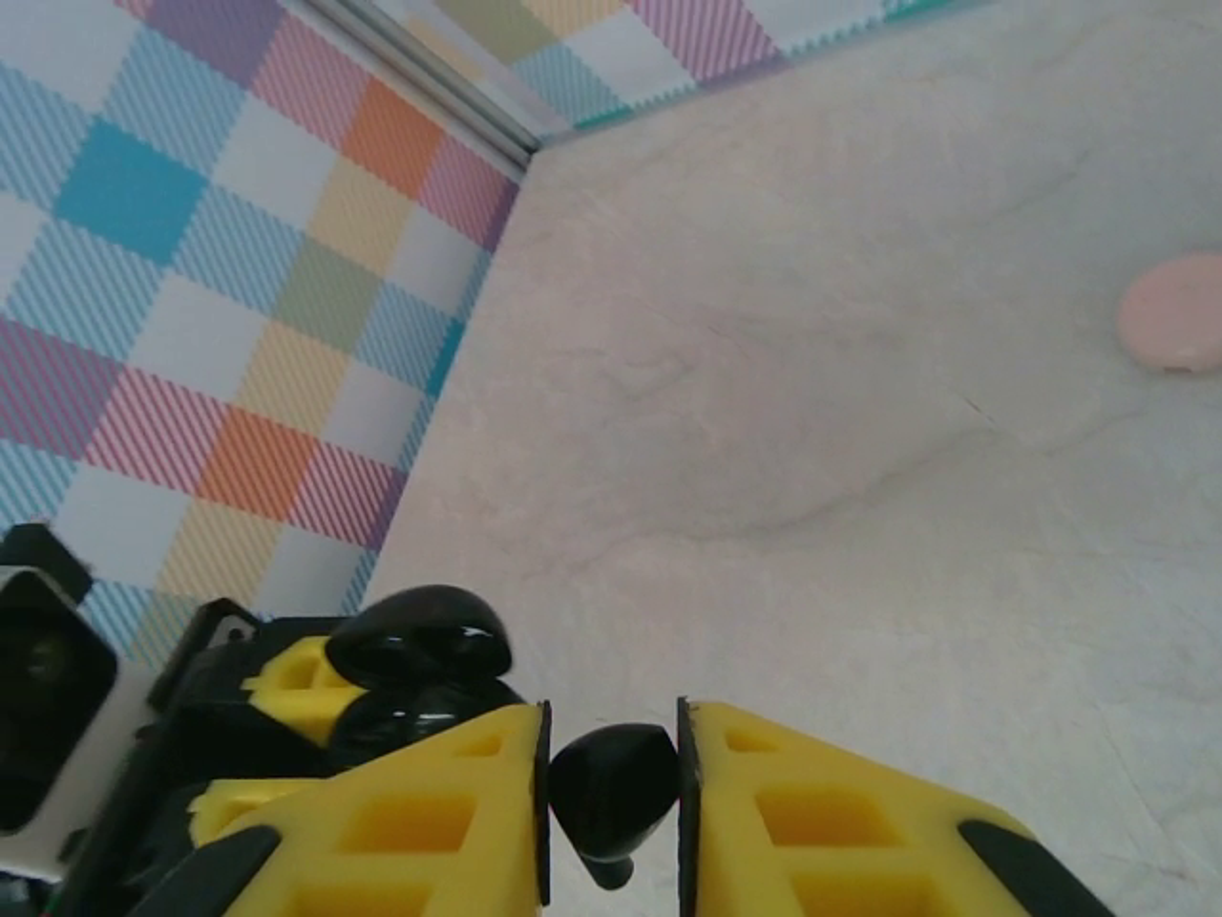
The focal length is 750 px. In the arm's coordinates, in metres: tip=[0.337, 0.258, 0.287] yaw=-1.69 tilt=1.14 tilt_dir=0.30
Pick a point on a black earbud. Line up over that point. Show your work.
Black earbud: at (613, 793)
Going straight down, the gripper lands at: (614, 744)
Gap right in the image ≈ 0.001 m
Gap up in the image ≈ -0.006 m
Image right, in the arm's axes = (cos(yaw), sin(yaw)) = (cos(-1.69), sin(-1.69)) = (-0.119, -0.993)
Image up, in the arm's axes = (-sin(yaw), cos(yaw)) = (0.993, -0.119)
Move = gap right × image right + gap up × image up = 0.001 × (-0.119, -0.993) + (-0.006) × (0.993, -0.119) = (-0.006, 0.000) m
Goal = tip + move = (0.337, 0.258) + (-0.006, 0.000) = (0.331, 0.258) m
Length of the move = √((-0.006)² + 0.000²) = 0.006 m
Lined up before moving (within 0.02 m)? 0.006 < 0.02, so yes
